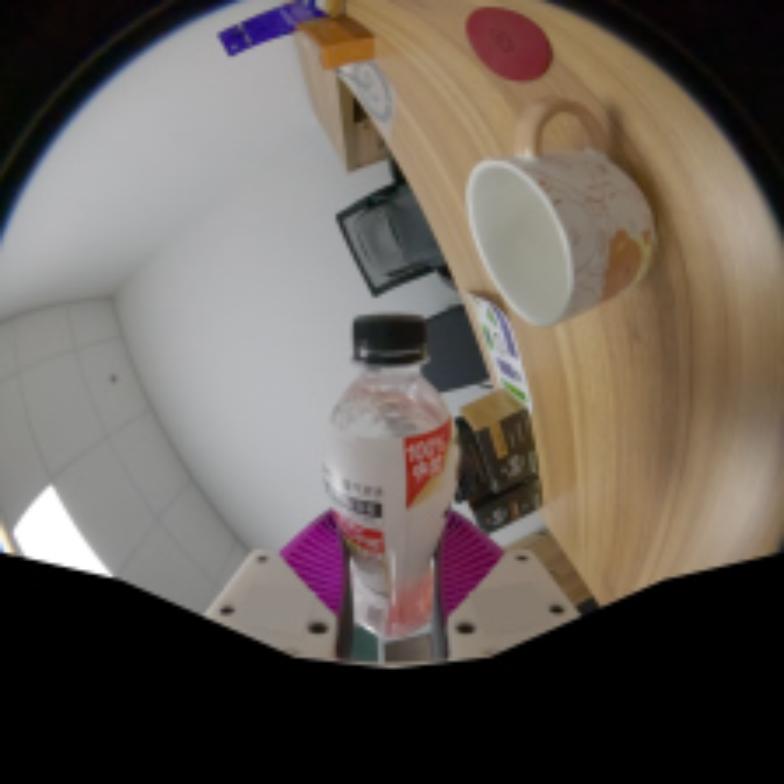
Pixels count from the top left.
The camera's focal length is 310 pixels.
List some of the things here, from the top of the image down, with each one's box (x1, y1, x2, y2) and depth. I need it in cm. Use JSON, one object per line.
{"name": "white ceramic mug", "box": [466, 98, 654, 326], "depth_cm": 9.5}
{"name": "black chair", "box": [336, 161, 452, 298], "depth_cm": 104.7}
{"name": "black chair", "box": [424, 304, 490, 392], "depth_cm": 139.2}
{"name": "black cardboard box", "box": [462, 388, 539, 494], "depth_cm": 47.1}
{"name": "black cardboard box", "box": [472, 476, 542, 532], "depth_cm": 54.0}

